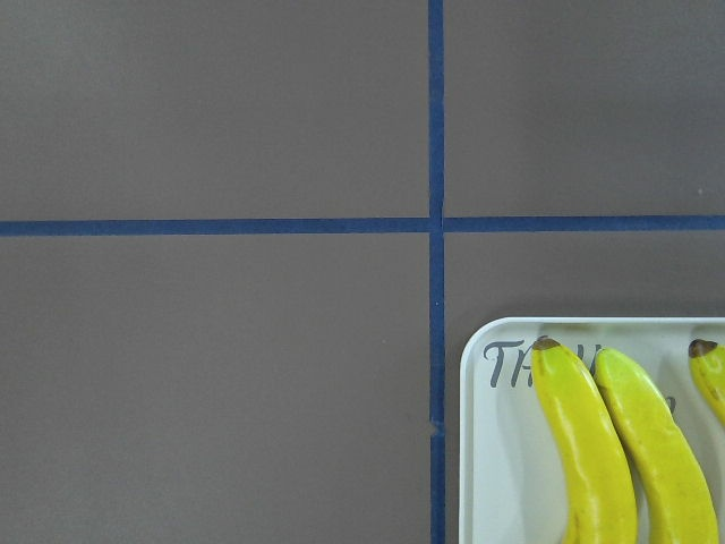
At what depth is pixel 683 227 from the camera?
0.351 metres

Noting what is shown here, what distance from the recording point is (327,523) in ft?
1.172

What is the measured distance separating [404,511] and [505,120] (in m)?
0.271

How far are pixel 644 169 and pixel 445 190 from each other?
132 millimetres

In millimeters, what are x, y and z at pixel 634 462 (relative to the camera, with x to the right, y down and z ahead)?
(172, 119, 333)

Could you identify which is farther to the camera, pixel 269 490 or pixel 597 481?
pixel 269 490

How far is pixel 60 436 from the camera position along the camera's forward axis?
35.5cm

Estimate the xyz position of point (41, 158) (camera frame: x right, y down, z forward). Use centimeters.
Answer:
(-21.4, -7.8, 34.9)

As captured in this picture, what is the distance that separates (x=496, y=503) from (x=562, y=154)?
0.238 meters

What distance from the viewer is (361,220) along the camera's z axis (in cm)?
35.0

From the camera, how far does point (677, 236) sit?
35.1 cm

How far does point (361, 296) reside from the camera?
1.156 ft

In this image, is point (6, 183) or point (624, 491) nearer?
point (624, 491)

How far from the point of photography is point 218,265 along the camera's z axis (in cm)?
35.2

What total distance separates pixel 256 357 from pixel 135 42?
22.3 cm

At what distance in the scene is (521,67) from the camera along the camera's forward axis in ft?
1.138

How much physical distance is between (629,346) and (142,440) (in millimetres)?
334

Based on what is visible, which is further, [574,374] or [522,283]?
[522,283]

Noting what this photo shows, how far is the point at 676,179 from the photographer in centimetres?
35.0

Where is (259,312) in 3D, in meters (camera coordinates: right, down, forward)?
(-0.069, 0.025, 0.353)

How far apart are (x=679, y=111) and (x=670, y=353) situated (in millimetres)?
161
